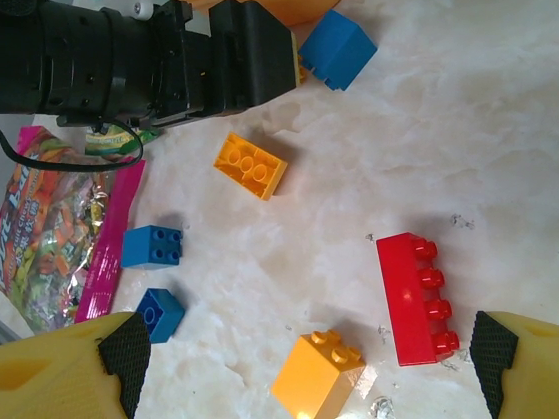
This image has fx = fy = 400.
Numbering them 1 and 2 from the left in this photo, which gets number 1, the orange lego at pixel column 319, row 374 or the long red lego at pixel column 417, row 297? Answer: the orange lego
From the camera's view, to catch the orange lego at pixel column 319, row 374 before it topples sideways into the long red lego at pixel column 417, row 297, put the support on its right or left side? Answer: right
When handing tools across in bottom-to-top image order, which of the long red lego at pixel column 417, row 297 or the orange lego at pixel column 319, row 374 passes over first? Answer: the orange lego
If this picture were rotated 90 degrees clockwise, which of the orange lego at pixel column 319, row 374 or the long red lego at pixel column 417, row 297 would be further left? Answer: the orange lego
